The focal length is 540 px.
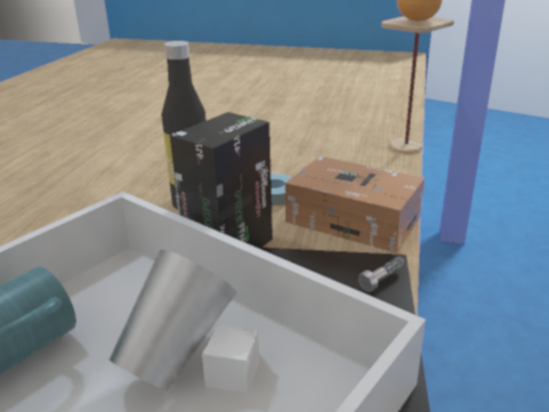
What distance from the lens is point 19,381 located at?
0.50 metres

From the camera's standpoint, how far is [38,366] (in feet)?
1.70

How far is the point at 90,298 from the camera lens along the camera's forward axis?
604 millimetres

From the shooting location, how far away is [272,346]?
0.53m

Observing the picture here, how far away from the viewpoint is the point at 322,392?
0.48 meters

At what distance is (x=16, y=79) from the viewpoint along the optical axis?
4.640ft

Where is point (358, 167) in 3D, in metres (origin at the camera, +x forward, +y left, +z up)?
(0.752, -0.119, 0.055)

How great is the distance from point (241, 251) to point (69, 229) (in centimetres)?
20.6

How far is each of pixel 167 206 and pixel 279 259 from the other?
1.019ft

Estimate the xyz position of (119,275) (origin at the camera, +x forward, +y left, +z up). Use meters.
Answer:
(0.640, 0.181, -0.081)

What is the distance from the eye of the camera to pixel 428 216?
2295 mm

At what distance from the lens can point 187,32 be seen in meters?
1.78

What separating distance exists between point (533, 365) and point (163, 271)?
55.71 inches

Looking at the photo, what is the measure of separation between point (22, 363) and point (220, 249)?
0.21 meters

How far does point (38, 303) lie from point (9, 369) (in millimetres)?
71

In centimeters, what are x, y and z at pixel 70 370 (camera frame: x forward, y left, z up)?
(51.2, 18.9, -15.2)

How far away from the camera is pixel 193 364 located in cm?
51.3
